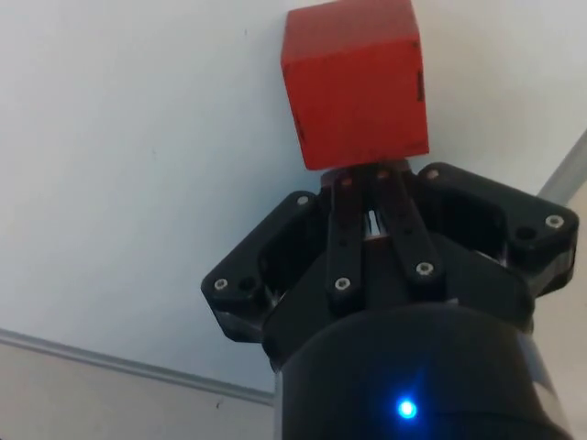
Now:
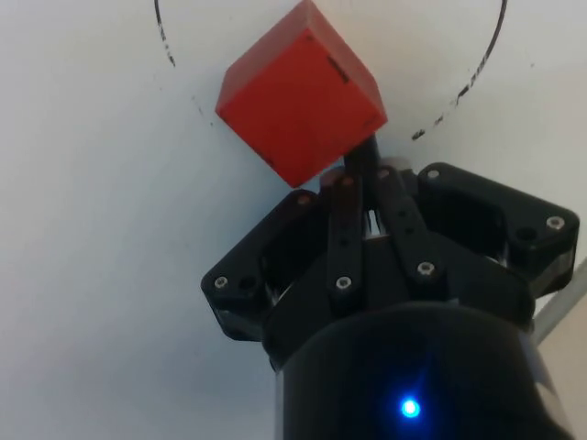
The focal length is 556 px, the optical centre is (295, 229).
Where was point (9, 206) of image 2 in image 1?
out of view
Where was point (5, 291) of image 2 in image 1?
out of view
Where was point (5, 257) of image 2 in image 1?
out of view
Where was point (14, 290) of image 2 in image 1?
out of view
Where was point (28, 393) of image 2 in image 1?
out of view
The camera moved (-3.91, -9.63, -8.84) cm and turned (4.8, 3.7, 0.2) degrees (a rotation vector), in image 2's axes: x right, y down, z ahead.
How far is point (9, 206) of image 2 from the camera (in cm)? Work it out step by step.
Match in image 1: out of view, so can't triangulate
Estimated depth ≈ 28.5 cm
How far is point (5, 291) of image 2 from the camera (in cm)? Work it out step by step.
Match in image 1: out of view, so can't triangulate
Estimated depth ≈ 32.5 cm
